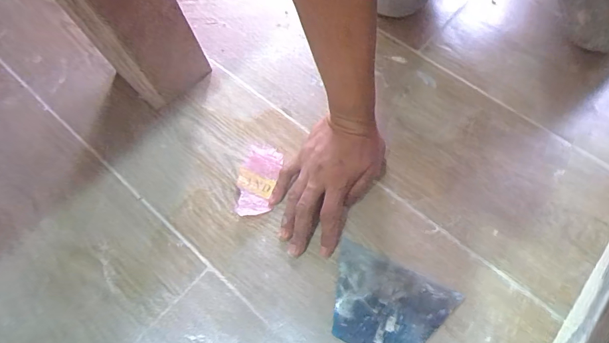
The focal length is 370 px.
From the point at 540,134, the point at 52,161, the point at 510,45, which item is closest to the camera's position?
the point at 540,134

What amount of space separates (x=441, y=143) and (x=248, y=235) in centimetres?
27.0

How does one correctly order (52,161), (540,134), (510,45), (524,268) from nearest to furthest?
(524,268) → (540,134) → (510,45) → (52,161)

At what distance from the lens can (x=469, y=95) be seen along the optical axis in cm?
49.8

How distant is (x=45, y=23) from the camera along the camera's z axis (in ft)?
2.059

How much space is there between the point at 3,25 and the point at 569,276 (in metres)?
0.919

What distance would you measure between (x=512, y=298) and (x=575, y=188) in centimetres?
16.4

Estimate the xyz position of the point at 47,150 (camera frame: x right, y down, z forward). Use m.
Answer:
(-0.366, -0.030, 0.585)

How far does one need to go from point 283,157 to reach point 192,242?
0.482ft

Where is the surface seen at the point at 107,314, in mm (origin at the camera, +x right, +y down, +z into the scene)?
(-210, 155, 429)

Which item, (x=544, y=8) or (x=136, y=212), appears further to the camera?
(x=544, y=8)

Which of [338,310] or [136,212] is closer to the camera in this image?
[338,310]

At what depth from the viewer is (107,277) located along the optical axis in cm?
44.6

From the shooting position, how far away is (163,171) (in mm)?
498

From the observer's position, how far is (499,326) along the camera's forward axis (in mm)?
373

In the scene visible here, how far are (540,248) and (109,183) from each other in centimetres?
53.0

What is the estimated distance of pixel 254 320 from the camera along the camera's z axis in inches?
16.14

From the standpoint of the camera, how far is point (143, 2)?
44.3 cm

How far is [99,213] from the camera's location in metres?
0.482

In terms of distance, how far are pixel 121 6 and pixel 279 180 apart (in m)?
0.254

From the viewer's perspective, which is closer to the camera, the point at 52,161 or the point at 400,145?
the point at 400,145

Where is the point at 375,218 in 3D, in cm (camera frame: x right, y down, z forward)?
(8.7, 5.6, 43.9)

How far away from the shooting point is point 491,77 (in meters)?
0.505
